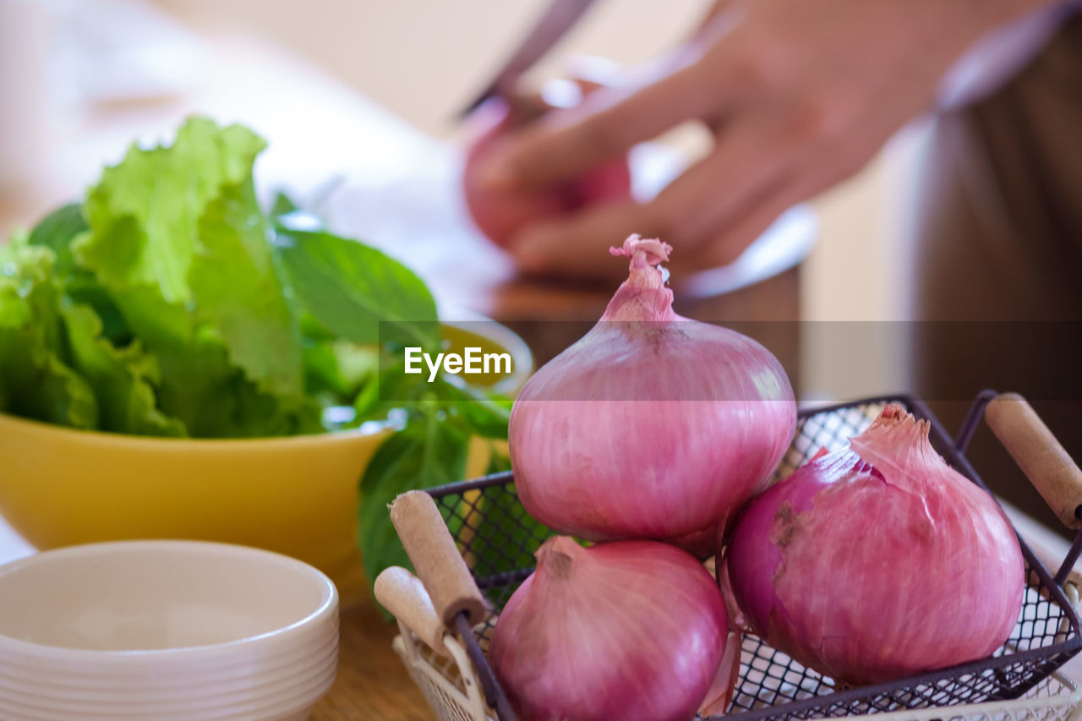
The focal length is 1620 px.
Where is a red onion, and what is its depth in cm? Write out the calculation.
Position in the image: (650, 421)
Edges: (527, 510), (756, 343)
Size in pixels = √((756 - 527)² + (510 - 343)²) = 283 px
Physical size ≈ 7.4 cm
Depth = focal length · physical size / size in pixels = 1620 · 7.4 / 283 = 42.4 cm
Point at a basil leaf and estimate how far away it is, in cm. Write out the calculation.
Position in the image: (402, 474)
Edges: (366, 571), (441, 418)
Size in pixels = √((441 - 366)² + (571 - 418)²) = 170 px
Physical size ≈ 5.7 cm
Depth = focal length · physical size / size in pixels = 1620 · 5.7 / 170 = 54.3 cm
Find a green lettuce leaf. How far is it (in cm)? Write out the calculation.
Position in the image: (193, 257)
Edges: (139, 149), (271, 393)
Size in pixels = √((271 - 139)² + (393 - 149)²) = 277 px
Physical size ≈ 9.4 cm
Depth = focal length · physical size / size in pixels = 1620 · 9.4 / 277 = 55.0 cm
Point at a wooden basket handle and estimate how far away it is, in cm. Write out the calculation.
Position in the image: (437, 559)
Edges: (402, 494), (472, 625)
Size in pixels = √((472 - 402)² + (625 - 494)²) = 149 px
Physical size ≈ 3.7 cm
Depth = focal length · physical size / size in pixels = 1620 · 3.7 / 149 = 40.2 cm
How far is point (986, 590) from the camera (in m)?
0.406
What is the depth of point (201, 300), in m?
0.538
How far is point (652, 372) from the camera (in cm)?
42.1
